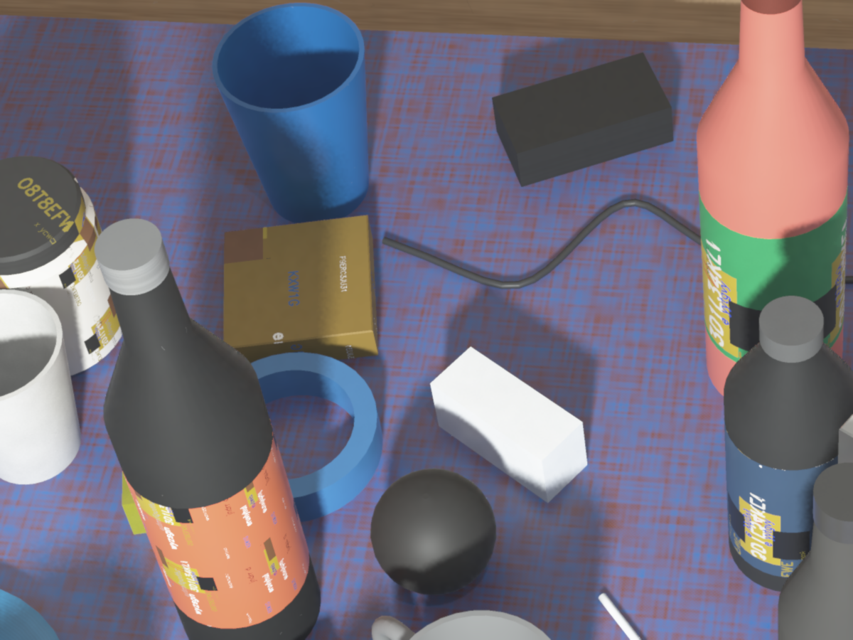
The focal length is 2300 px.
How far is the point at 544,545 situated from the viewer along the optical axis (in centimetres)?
124.3

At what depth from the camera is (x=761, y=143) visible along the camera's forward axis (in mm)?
1124

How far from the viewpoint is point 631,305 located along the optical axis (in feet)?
4.395

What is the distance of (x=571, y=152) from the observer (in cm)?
139.8

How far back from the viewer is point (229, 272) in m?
1.362

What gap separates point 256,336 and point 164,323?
0.297 meters

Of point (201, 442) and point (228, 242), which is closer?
point (201, 442)

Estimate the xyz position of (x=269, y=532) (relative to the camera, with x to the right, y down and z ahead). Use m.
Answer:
(-0.078, 0.106, 1.143)

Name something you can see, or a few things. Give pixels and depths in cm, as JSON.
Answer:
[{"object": "box", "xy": [301, 289], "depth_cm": 134.7}]

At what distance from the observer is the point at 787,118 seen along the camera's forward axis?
1117 millimetres

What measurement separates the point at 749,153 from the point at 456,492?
9.17 inches

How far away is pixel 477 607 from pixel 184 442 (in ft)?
0.754

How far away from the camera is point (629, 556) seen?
1.232 metres

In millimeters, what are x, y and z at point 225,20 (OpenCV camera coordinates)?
(-143, -212, 1634)

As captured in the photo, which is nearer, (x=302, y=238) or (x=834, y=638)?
(x=834, y=638)

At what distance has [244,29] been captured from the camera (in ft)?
4.480

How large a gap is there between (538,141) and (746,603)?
0.331 meters

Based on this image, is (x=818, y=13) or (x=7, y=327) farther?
(x=818, y=13)
